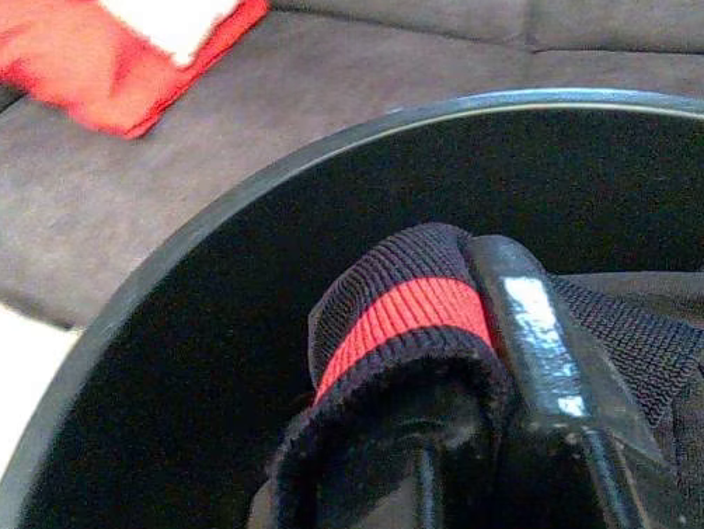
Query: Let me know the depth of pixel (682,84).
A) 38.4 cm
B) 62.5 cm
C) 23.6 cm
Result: B)
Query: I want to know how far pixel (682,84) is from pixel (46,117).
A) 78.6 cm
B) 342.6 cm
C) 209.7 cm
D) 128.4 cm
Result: A)
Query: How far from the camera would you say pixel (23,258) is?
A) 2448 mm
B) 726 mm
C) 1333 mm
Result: B)
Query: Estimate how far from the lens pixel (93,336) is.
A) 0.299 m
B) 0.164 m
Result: B)
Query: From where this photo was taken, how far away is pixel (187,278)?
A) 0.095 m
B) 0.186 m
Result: B)
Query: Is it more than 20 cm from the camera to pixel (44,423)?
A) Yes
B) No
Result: B)
